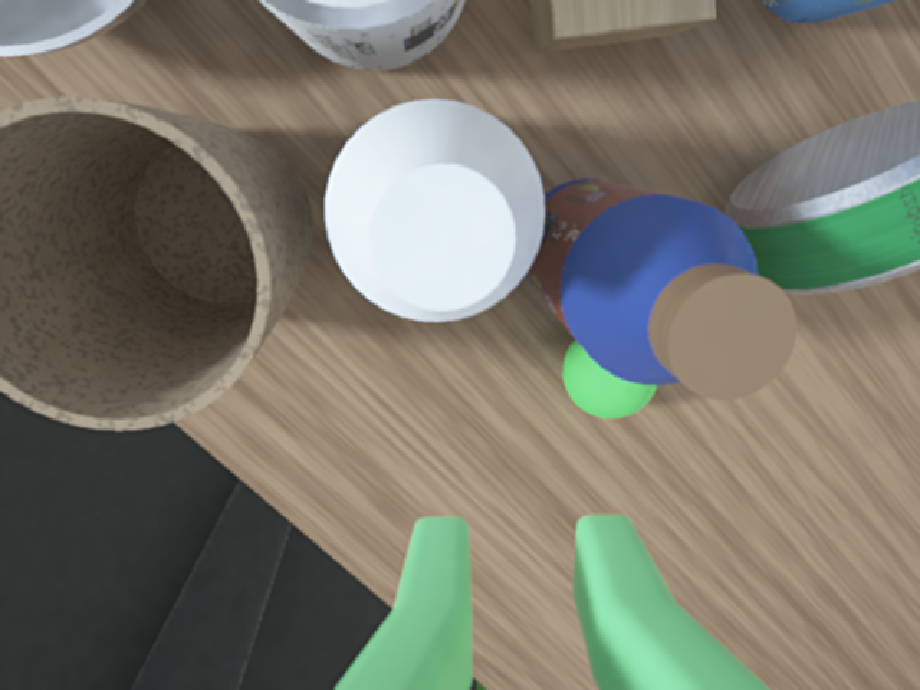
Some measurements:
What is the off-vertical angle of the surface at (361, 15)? Around 45 degrees.
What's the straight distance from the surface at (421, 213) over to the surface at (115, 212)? Around 17.1 centimetres.
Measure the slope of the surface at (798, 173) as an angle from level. Around 90 degrees.
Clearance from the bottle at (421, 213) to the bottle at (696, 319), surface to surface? Around 1.3 centimetres.
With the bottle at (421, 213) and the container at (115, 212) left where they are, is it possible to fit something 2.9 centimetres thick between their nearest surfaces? No.
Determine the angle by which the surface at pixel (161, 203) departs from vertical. Around 90 degrees.
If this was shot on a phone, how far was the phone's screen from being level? Around 18 degrees.
